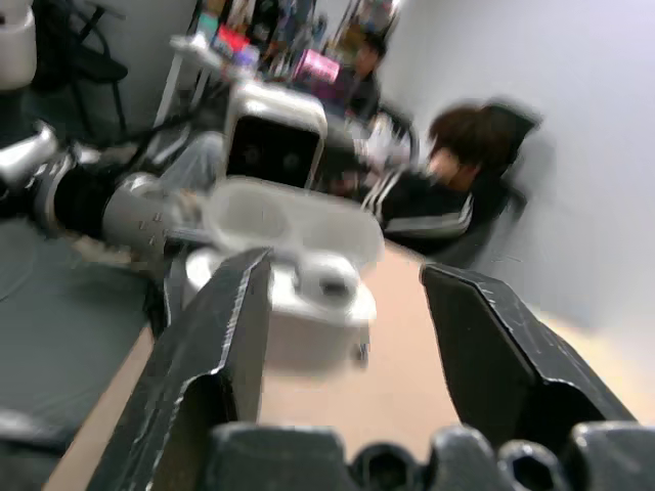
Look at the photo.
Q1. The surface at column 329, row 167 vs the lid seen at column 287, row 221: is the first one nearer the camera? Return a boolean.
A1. false

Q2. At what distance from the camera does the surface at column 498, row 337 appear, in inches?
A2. 2.6 in

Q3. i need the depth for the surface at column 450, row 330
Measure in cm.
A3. 8.6 cm

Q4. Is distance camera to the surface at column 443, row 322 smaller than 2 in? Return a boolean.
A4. false

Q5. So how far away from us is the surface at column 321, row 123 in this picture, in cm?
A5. 18.1 cm

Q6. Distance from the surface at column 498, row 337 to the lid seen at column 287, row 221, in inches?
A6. 3.3 in

